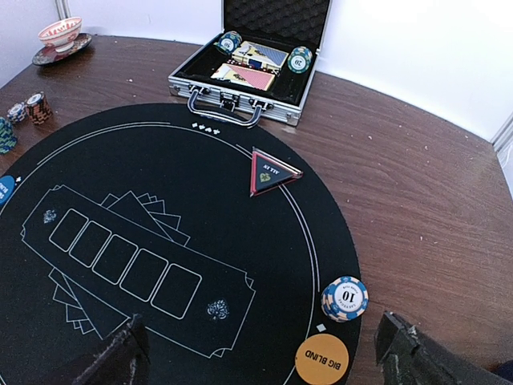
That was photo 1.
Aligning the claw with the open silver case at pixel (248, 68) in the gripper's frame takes 22 mm left and 103 mm up.
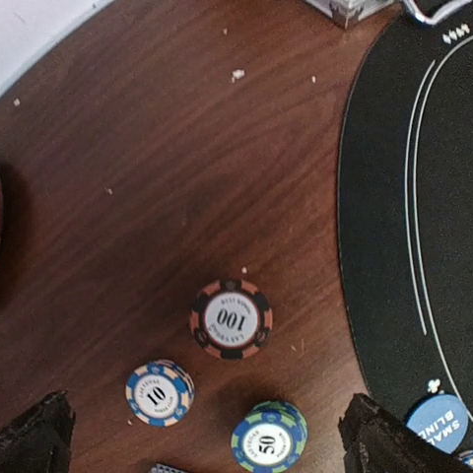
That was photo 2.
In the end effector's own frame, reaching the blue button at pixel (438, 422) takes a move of 147 mm right, 78 mm down and 32 mm forward.
